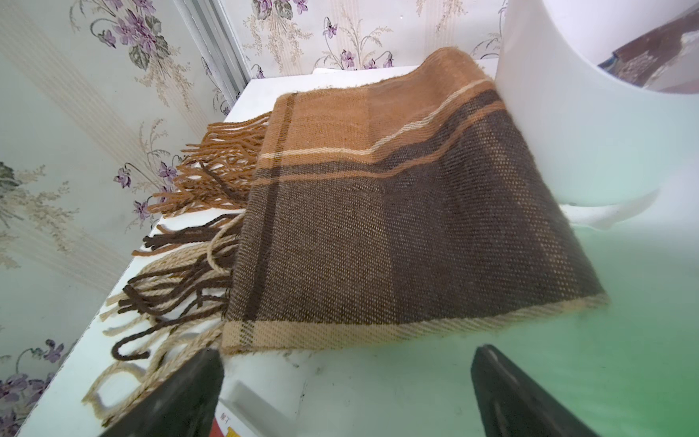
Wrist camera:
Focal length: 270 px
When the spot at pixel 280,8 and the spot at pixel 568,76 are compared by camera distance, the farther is the spot at pixel 280,8.
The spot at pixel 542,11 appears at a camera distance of 117 millimeters.
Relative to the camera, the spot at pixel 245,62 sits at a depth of 420 millimeters.
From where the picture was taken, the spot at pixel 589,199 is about 161 millimeters away.
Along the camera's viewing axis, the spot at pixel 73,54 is 246 millimeters out.
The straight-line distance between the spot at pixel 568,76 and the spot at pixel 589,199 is 80 millimeters.
